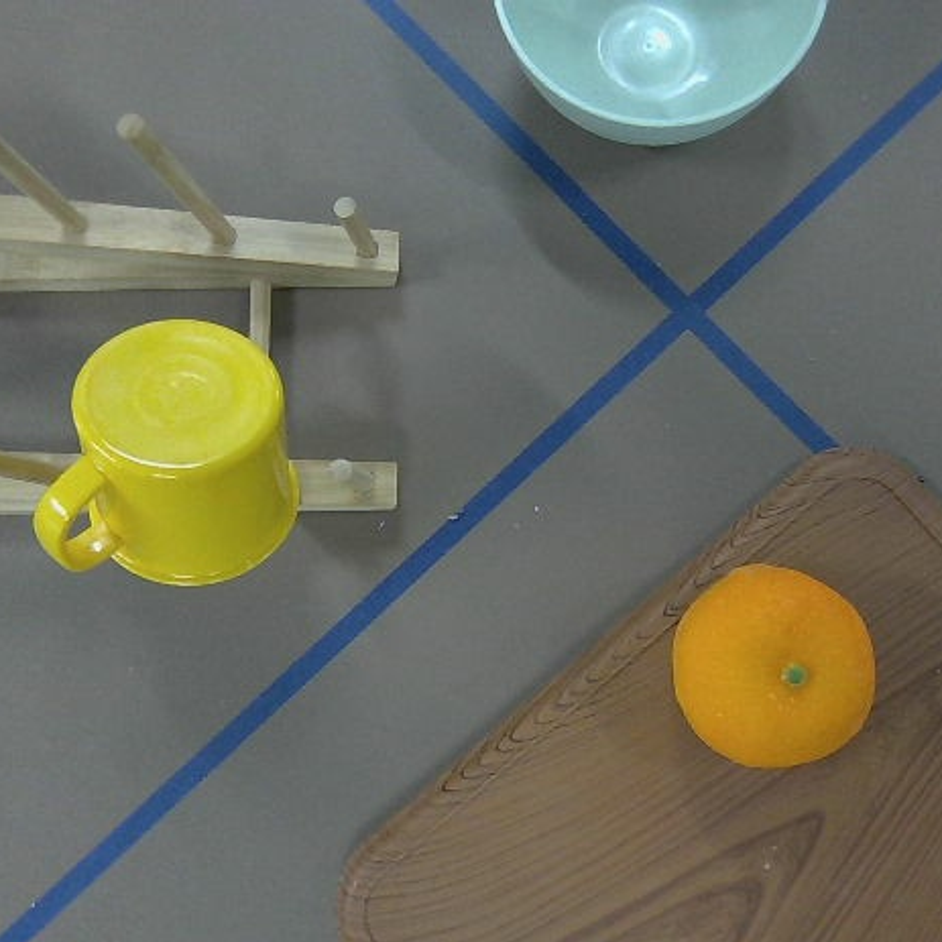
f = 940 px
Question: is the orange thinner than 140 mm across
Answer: Yes

